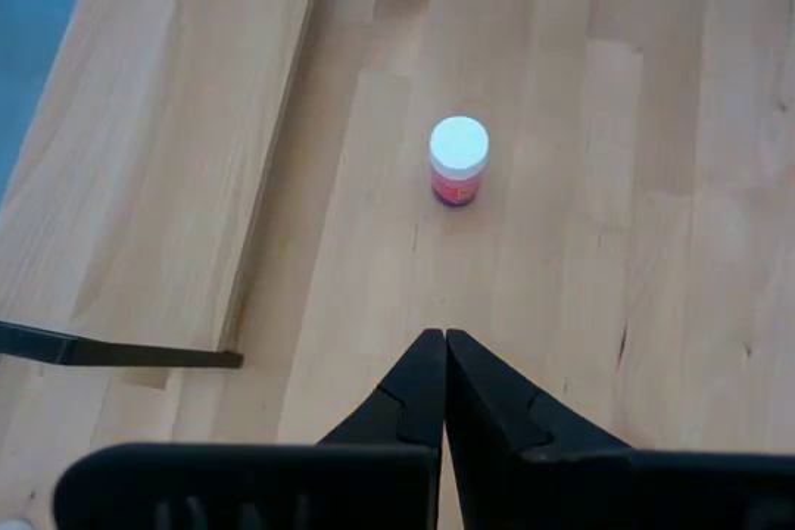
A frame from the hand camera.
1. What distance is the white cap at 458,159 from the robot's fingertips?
roughly 22.6 centimetres
